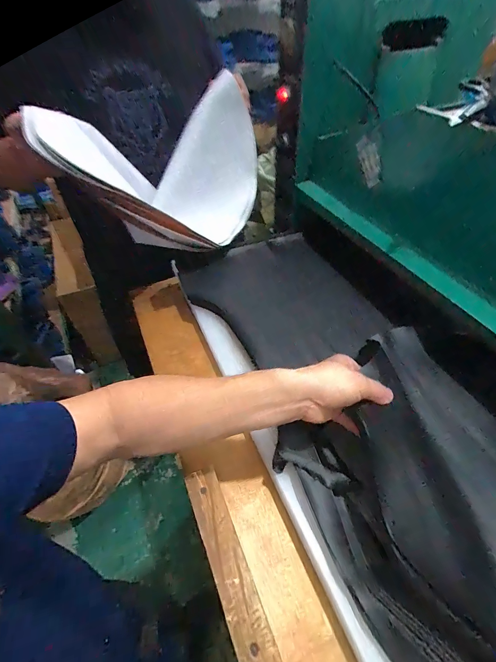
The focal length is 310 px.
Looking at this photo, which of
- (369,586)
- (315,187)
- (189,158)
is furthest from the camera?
(315,187)

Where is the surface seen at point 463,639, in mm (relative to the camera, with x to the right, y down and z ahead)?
(189, 271, 276)

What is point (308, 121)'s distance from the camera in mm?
612

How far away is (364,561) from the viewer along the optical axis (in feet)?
1.07

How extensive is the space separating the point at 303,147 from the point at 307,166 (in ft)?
0.13

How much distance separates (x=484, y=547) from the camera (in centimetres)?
32.0

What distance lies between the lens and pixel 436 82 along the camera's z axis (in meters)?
0.67

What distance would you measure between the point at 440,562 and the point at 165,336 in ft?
1.71

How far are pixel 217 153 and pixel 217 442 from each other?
1.781 feet

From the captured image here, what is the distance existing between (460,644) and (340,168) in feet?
2.55

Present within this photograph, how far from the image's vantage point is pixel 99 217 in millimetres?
587

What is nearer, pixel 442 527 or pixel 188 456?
pixel 442 527

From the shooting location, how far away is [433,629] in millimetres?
286

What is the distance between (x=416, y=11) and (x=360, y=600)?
925 millimetres

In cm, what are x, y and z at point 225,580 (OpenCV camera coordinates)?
(-2.4, 26.2, 33.1)

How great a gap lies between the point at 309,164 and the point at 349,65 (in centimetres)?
17.3

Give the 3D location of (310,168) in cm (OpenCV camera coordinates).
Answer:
(13.7, -35.7, 69.1)

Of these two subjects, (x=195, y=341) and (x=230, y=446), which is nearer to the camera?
(x=230, y=446)

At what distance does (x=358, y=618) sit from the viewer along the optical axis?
0.31 metres

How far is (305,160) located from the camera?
2.217 feet

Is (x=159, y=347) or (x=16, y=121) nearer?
(x=16, y=121)

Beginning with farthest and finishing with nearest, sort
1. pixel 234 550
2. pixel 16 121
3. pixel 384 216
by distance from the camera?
1. pixel 384 216
2. pixel 16 121
3. pixel 234 550

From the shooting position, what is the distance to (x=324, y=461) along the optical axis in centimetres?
37.8
